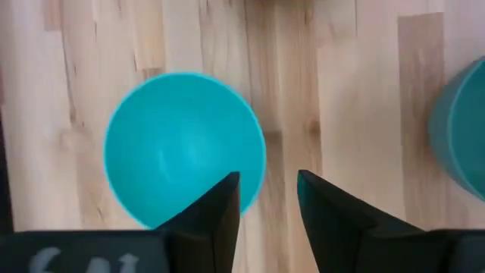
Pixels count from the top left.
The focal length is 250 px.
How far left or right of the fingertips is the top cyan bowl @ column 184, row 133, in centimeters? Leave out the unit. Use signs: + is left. 8.3
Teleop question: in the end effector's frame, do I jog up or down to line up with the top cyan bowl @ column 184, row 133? down
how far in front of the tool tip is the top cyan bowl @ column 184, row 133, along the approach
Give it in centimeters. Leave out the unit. 18.0
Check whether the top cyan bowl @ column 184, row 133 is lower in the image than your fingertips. no
